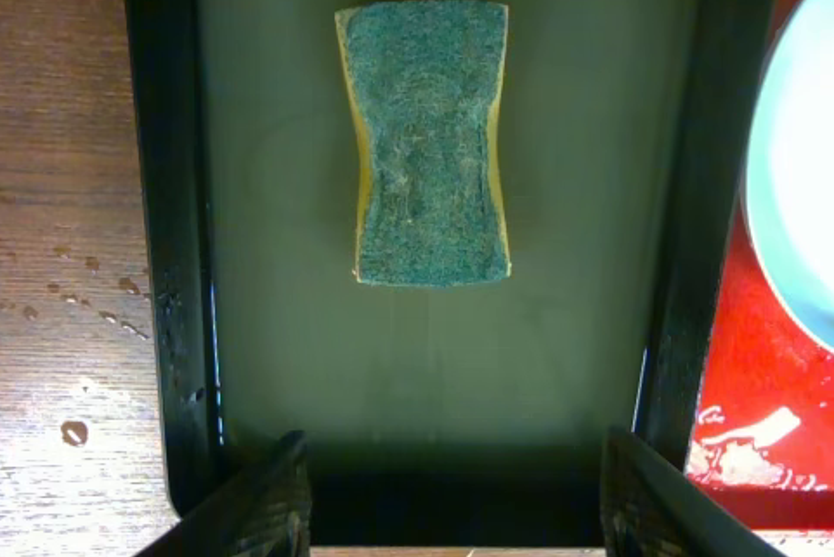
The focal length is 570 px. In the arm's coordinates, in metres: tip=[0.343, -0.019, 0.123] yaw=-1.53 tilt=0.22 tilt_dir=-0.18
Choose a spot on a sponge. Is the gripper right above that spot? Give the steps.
Sponge: pixel (422, 47)
Going straight down, the gripper lands at: (444, 285)
Offset right in the image ≈ -0.007 m
Offset up in the image ≈ 0.078 m
Image right, in the arm's axes = (cos(yaw), sin(yaw)) = (cos(-1.53), sin(-1.53)) = (0.041, -0.999)
Image up, in the arm's axes = (-sin(yaw), cos(yaw)) = (0.999, 0.041)
Move = offset right × image right + offset up × image up = -0.007 × (0.041, -0.999) + 0.078 × (0.999, 0.041) = (0.078, 0.010) m
Target = tip + move = (0.343, -0.019) + (0.078, 0.010) = (0.421, -0.009) m
Length of the move = √(0.078² + 0.010²) = 0.079 m
Lined up (within 0.02 m)? 0.079 ≥ 0.02, so no
